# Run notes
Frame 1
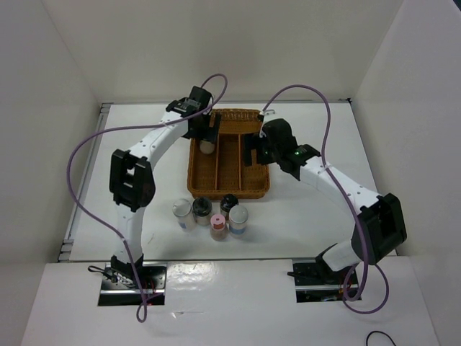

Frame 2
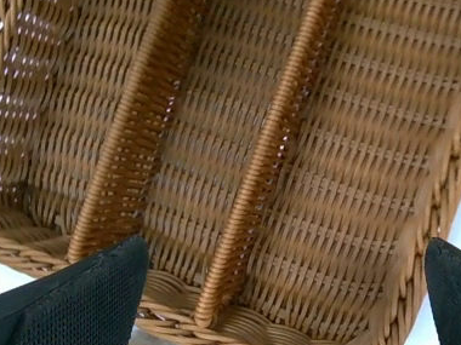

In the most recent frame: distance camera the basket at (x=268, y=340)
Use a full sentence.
The camera sees the basket at (x=268, y=340) at a depth of 271 millimetres.

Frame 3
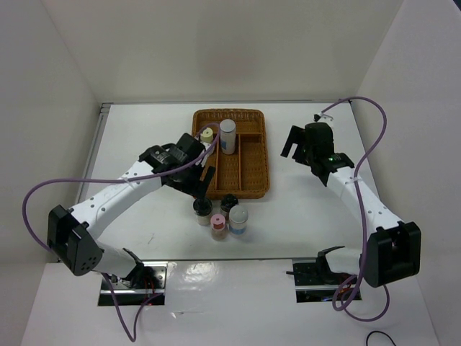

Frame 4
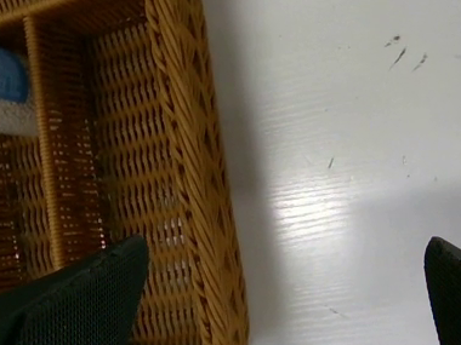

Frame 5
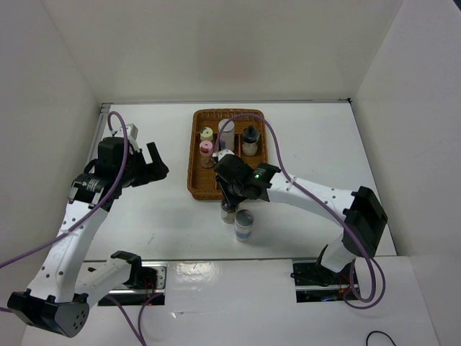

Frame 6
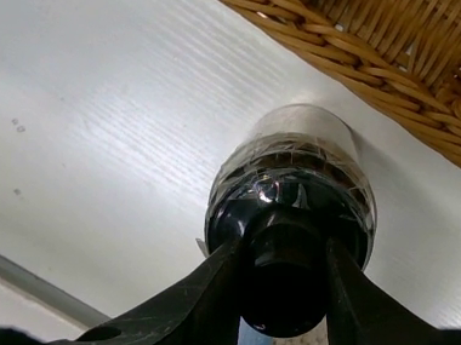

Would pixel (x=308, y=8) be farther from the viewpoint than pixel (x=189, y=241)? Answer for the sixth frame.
No

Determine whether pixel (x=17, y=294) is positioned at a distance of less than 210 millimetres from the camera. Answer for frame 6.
No

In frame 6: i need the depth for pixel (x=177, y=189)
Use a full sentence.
Pixel (x=177, y=189) has a depth from the camera of 277 millimetres.

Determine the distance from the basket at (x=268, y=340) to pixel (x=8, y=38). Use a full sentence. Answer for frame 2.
The distance of the basket at (x=268, y=340) from pixel (x=8, y=38) is about 240 millimetres.

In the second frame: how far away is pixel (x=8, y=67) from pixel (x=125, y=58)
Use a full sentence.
The segment joining pixel (x=125, y=58) and pixel (x=8, y=67) has a length of 72 millimetres.

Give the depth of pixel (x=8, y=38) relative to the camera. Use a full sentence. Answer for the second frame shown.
The z-distance from the camera to pixel (x=8, y=38) is 314 millimetres.

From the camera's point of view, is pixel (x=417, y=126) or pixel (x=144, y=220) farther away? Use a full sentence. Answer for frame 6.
Of pixel (x=144, y=220) and pixel (x=417, y=126), the more remote from the camera is pixel (x=144, y=220).

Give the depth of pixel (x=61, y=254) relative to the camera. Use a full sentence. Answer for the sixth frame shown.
The camera is separated from pixel (x=61, y=254) by 307 millimetres.

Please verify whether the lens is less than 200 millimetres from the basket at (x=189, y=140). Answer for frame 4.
No

